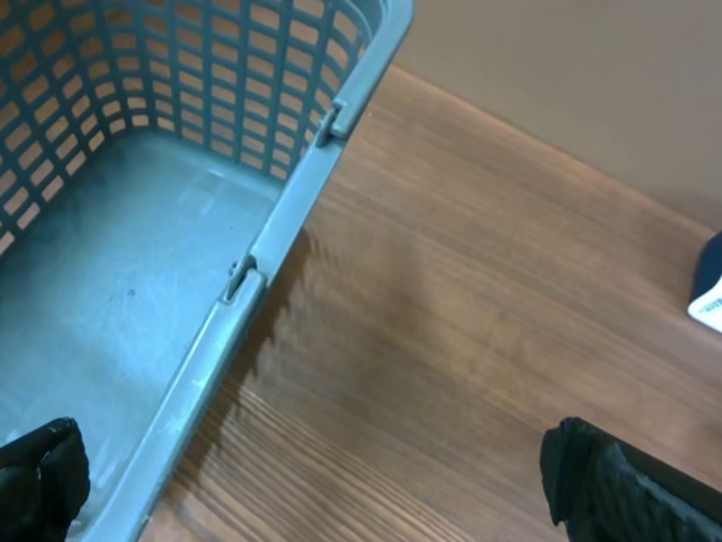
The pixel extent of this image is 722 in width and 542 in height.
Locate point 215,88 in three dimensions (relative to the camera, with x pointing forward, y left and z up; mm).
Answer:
(470, 144, 180)

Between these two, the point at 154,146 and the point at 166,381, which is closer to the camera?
the point at 166,381

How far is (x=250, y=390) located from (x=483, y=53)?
511mm

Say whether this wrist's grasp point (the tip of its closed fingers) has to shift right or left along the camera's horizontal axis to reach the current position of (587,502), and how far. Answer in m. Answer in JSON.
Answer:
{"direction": "right", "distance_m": 0.048}

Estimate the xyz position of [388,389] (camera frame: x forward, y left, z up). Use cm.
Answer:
(48.4, -2.6, -11.6)

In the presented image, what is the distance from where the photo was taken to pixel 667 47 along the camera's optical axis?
0.548 metres

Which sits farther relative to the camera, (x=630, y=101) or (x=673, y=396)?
(x=630, y=101)

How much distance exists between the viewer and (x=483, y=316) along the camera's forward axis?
0.546m

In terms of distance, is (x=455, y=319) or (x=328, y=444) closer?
(x=328, y=444)

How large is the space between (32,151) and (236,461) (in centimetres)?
35.2

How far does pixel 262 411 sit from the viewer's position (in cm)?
44.7

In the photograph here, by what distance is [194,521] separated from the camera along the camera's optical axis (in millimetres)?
393

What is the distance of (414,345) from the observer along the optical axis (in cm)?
51.2

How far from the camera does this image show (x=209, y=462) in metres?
0.417

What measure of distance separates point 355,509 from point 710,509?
406mm

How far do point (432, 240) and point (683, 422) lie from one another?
325 mm

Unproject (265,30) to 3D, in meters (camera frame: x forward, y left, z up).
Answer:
(0.386, 0.077, 0.193)

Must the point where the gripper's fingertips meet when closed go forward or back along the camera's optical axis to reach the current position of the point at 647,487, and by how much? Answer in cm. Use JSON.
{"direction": "back", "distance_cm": 2.2}

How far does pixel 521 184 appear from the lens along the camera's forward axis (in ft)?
2.143

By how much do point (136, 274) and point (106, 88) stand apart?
200 millimetres

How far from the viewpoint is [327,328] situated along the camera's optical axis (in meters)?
0.500

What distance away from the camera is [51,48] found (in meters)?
0.389

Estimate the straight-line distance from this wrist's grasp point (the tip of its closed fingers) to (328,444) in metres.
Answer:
0.374

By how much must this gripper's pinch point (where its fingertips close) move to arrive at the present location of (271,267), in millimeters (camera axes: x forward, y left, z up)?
(110, 30, 35)

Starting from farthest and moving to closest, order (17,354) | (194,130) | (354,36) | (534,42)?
(534,42) > (194,130) > (17,354) > (354,36)

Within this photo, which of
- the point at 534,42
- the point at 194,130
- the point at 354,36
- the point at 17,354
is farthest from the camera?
the point at 534,42

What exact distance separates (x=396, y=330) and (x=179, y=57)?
13.45 inches
